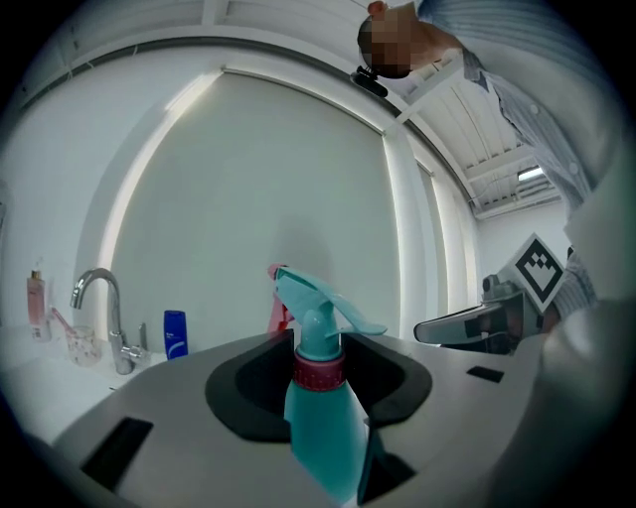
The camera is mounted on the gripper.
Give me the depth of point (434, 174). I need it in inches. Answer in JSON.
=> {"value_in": 65.2}
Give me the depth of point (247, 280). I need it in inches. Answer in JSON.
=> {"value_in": 20.7}
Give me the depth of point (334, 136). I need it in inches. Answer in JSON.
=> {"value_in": 35.7}
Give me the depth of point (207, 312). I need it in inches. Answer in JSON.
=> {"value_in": 17.3}
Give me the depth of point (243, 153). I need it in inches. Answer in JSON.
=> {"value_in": 23.5}
